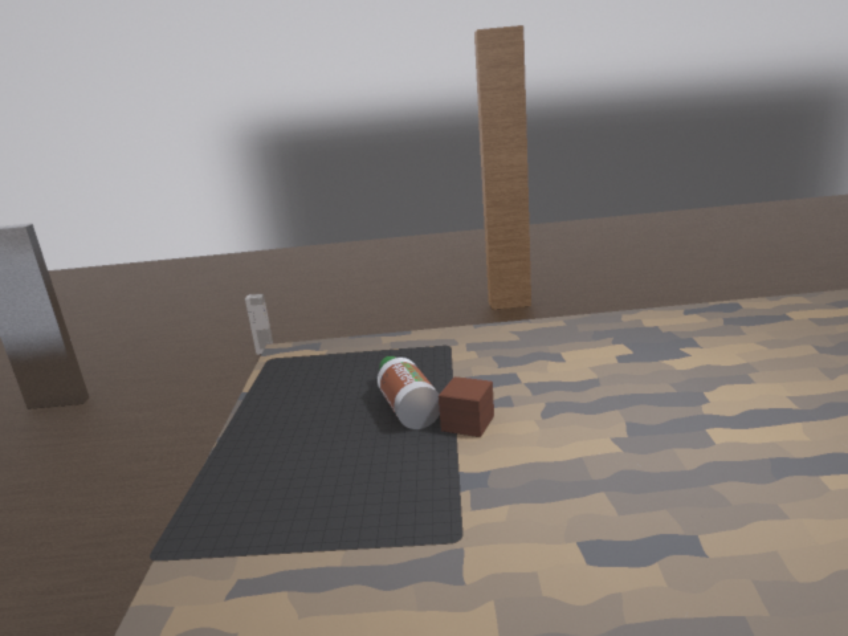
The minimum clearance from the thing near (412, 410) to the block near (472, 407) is 0.5 cm.
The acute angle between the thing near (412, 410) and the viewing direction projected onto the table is 17°.
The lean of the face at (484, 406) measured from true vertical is 0°.
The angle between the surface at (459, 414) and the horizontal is 90°.
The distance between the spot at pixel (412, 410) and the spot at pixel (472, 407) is 7.6 cm.
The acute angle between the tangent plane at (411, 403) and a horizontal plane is 90°.
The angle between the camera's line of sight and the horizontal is 21°.
